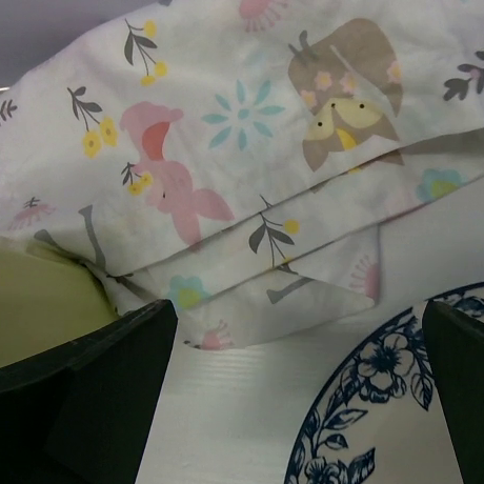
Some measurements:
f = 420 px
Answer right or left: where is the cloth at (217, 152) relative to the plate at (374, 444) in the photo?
left
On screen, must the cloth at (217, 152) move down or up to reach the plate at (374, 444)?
down
